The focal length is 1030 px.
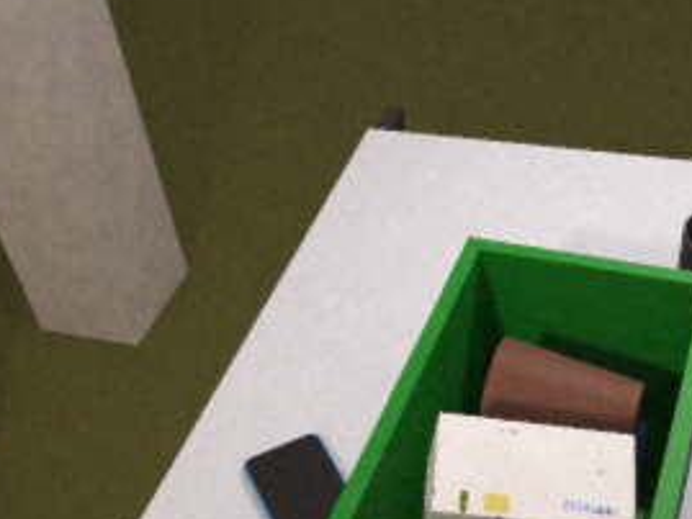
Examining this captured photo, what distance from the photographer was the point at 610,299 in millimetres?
786

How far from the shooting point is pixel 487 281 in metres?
0.825

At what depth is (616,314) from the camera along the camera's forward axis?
0.794m

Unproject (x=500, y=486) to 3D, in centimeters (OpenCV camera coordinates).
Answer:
(9.5, 14.0, 61.6)

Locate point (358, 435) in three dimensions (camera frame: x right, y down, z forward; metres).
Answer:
(0.012, 0.155, 0.895)

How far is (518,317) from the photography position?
836 millimetres

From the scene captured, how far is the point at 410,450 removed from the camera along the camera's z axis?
71.6 cm

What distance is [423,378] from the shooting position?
71.7cm

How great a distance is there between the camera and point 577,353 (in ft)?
2.741

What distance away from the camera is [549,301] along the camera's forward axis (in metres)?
0.813

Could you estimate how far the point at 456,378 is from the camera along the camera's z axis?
805 millimetres

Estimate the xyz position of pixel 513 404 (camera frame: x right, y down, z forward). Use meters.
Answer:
(0.119, 0.103, 0.718)
